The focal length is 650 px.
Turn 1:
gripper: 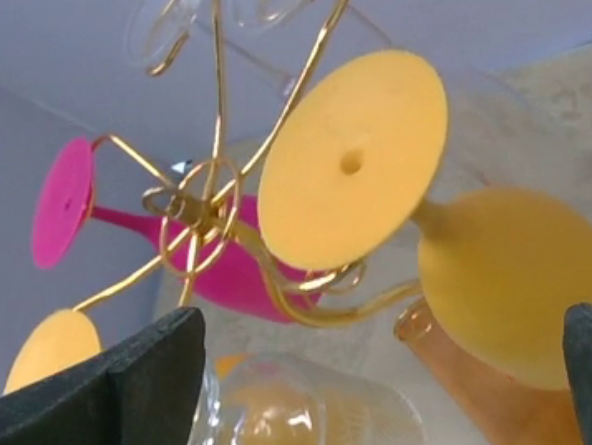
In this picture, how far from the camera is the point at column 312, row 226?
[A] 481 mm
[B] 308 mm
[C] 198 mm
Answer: C
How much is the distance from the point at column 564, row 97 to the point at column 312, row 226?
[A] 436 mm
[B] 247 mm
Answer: A
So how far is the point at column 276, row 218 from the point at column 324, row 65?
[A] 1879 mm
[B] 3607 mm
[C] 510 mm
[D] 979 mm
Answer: C
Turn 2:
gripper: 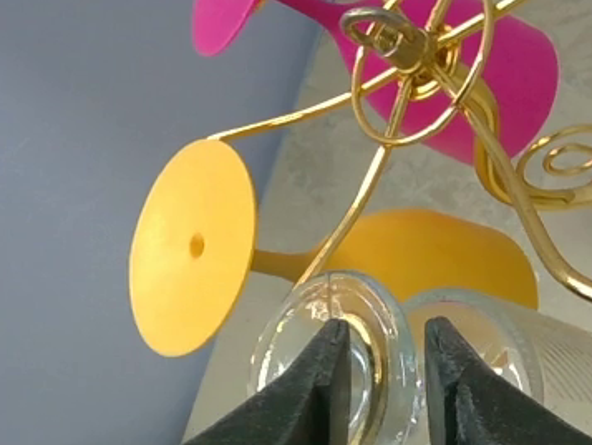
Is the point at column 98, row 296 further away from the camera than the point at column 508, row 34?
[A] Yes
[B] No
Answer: A
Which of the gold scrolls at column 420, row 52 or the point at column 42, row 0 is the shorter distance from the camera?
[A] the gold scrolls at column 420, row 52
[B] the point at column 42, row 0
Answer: A
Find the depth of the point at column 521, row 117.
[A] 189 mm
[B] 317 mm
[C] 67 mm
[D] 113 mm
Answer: B
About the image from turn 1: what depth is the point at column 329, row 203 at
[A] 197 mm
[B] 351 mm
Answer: A
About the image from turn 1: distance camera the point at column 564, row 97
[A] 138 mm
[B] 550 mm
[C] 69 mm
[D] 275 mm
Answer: B
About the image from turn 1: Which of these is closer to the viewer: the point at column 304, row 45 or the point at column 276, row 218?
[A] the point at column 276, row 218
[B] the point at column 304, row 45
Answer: A
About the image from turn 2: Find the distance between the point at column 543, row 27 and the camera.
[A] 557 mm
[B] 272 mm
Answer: A
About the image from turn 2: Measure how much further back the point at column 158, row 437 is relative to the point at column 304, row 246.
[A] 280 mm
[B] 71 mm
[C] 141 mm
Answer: C
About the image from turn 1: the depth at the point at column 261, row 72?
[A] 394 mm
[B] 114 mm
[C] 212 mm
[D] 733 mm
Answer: D
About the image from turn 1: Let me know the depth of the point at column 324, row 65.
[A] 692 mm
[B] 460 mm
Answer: A
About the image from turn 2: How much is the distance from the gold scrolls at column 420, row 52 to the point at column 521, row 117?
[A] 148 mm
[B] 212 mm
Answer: A
